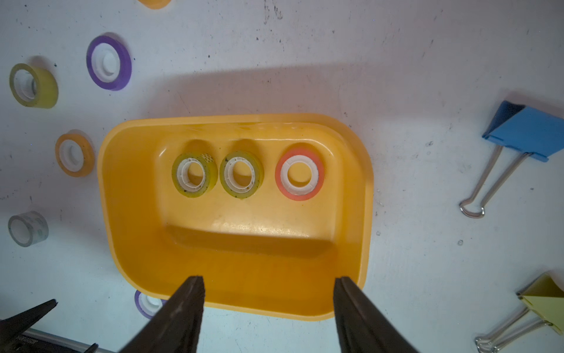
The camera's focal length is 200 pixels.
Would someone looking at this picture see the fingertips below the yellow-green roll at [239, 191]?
Yes.
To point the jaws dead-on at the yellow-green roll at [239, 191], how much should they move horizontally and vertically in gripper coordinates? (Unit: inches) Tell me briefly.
Move 1.6 inches left and 0.9 inches down.
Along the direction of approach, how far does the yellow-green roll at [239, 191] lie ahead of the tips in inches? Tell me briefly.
4.8 inches from the fingertips.
